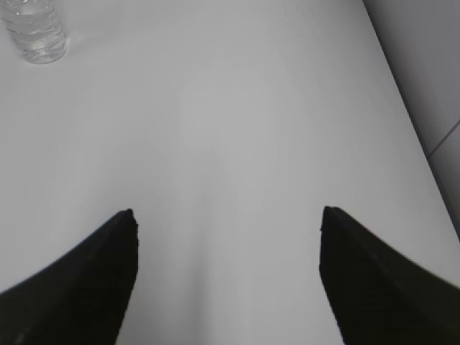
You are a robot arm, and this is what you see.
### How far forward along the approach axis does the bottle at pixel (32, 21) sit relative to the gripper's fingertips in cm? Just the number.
37.7

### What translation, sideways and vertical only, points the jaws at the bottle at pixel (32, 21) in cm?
23.4 to the left and 4.6 up

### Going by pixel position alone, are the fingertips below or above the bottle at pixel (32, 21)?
below

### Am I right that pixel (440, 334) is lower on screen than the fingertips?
yes

